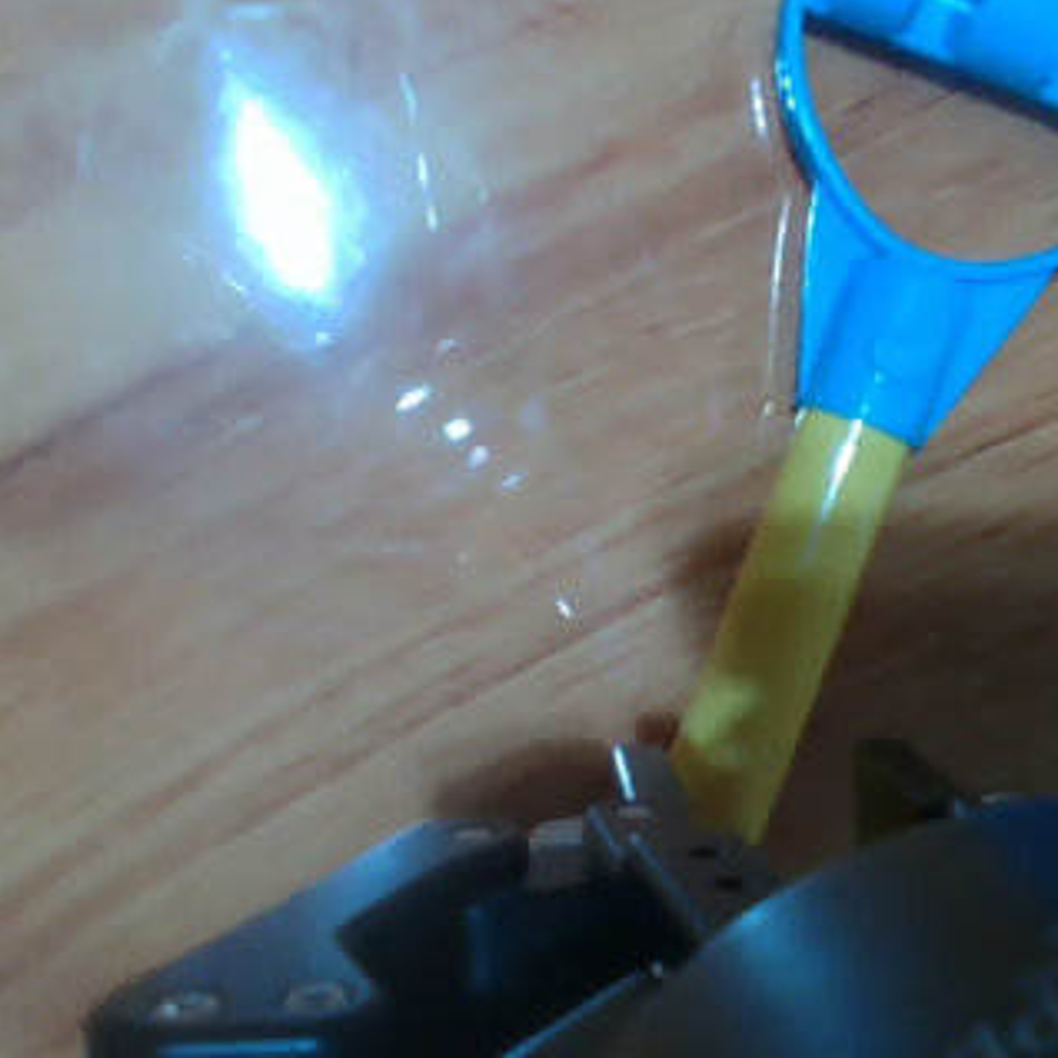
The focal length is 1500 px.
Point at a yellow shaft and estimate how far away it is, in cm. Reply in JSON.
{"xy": [816, 530], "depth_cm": 24.7}
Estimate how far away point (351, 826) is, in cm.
27.1
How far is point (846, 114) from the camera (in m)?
0.265
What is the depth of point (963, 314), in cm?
24.6
